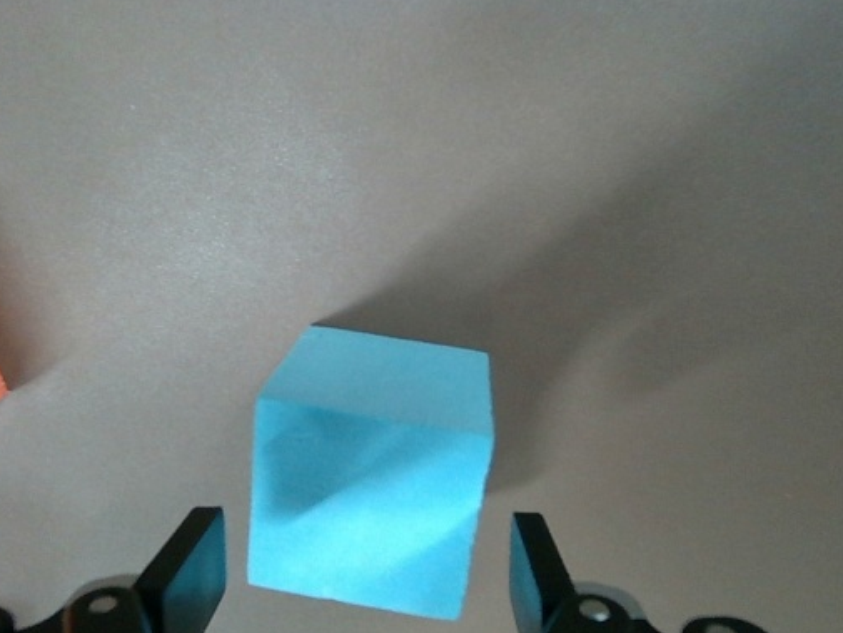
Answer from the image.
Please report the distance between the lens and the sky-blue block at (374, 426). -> 6.4 in from the camera.
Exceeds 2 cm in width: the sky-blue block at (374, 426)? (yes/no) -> Yes
